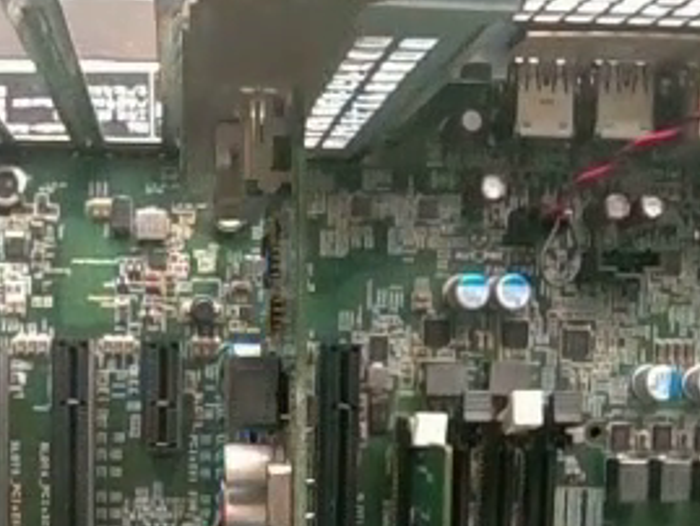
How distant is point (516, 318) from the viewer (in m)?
0.251

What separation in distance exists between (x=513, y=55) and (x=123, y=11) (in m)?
0.112

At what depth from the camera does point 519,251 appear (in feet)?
0.828

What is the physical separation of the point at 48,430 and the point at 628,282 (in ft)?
0.464

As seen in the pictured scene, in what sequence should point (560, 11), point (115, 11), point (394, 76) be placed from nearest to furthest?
point (115, 11), point (394, 76), point (560, 11)

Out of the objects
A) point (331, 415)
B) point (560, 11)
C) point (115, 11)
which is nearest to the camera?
point (115, 11)

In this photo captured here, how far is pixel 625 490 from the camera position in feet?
0.806

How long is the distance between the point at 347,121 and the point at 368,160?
42 millimetres

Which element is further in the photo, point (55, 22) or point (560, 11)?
point (560, 11)

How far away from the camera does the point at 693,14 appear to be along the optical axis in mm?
216

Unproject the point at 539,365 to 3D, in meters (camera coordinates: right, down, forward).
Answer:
(0.044, 0.025, 0.251)

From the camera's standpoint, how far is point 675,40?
227 millimetres

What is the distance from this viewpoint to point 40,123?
0.213 m

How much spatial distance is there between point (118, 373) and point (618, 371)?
119mm

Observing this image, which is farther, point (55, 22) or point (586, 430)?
point (586, 430)

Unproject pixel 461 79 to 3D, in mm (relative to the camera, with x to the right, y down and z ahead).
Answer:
(23, -38, 229)

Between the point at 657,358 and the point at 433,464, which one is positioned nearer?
the point at 433,464

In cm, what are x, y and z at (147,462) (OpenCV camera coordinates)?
(-4.7, 4.6, 23.4)

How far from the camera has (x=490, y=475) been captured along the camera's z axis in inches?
9.53

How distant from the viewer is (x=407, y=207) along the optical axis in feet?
0.817

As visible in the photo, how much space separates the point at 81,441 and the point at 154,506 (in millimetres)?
24

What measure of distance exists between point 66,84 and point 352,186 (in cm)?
8.5

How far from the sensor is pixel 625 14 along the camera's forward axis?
0.702ft
